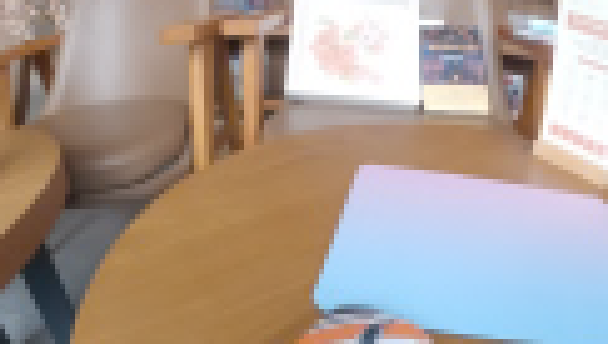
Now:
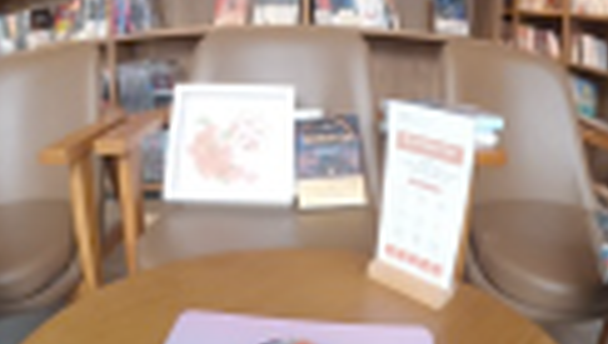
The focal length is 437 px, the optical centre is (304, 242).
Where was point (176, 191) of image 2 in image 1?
[298, 86]
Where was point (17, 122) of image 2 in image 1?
[118, 21]
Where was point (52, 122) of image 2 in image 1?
[158, 20]
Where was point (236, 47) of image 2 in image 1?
out of view
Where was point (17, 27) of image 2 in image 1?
out of view
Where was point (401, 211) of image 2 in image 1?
[569, 90]
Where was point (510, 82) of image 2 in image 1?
out of view
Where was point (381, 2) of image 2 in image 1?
out of view
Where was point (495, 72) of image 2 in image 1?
hidden
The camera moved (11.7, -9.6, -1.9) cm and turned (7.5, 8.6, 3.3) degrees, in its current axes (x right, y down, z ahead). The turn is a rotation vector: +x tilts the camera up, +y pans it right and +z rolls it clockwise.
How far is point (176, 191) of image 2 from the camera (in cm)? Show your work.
Match in image 1: (298, 86)
Lens distortion: too large to triangulate
Depth ≈ 92.7 cm
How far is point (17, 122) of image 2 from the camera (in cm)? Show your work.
Match in image 1: (118, 21)
Lens distortion: too large to triangulate
Depth ≈ 96.1 cm
